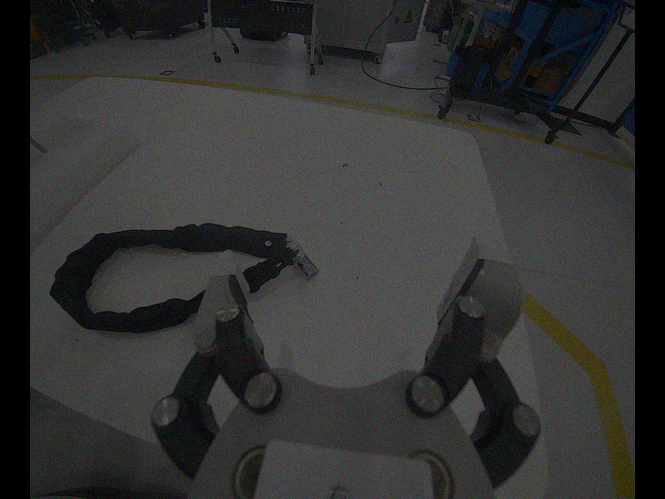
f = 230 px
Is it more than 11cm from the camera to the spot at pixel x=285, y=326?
yes
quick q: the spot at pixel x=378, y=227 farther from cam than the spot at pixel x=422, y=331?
yes
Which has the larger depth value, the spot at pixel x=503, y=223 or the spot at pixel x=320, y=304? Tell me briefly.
Looks like the spot at pixel x=503, y=223.
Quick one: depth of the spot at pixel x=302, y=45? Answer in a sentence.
I'd estimate 304.7cm.
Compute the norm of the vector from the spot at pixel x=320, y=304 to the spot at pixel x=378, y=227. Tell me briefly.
Somewhere around 13.5cm.
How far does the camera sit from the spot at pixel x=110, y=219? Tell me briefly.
Approximately 28.7cm.
